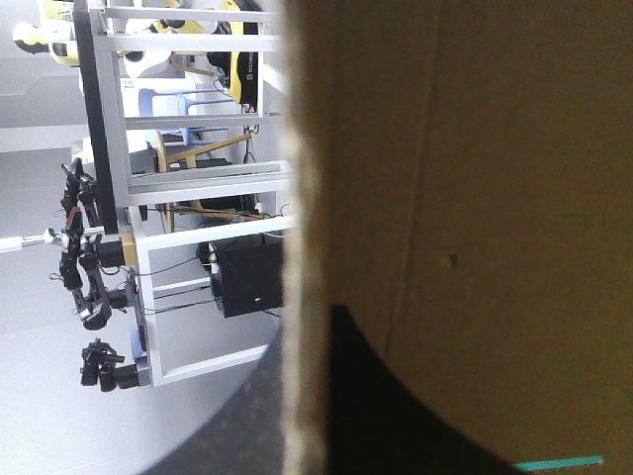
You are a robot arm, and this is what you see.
Question: What is the depth value of point column 98, row 21 (meters)? Answer in JSON.
Answer: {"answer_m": 1.56}

Question: Point column 96, row 459 — depth (meters)? Answer in JSON.
Answer: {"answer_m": 2.40}

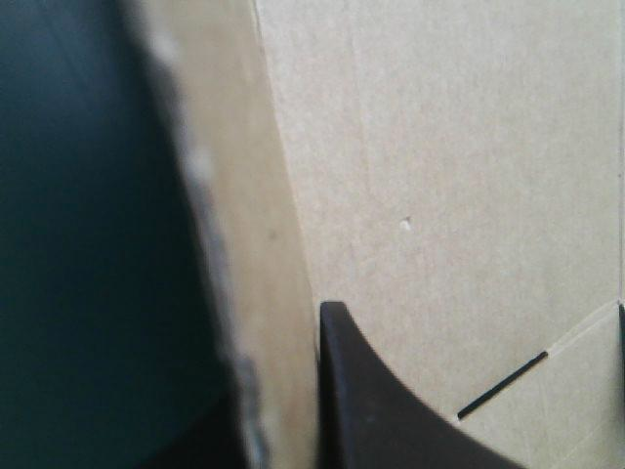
Question: What is the depth value of point column 595, row 350 (meters)? Answer in JSON.
Answer: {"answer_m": 0.25}

Question: Point column 462, row 387 — depth (meters)? Answer in JSON.
Answer: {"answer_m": 0.23}

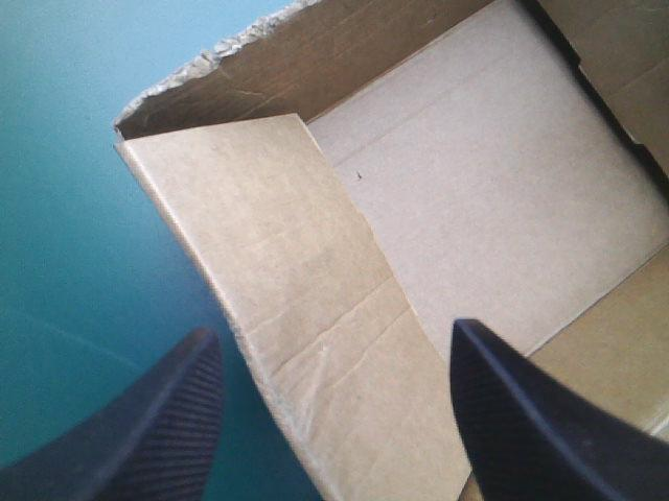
Question: What is the depth value of point column 590, row 141 (meters)? Answer in JSON.
Answer: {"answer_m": 0.31}

Question: Point column 81, row 205 — depth (meters)? Answer in JSON.
Answer: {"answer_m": 0.28}

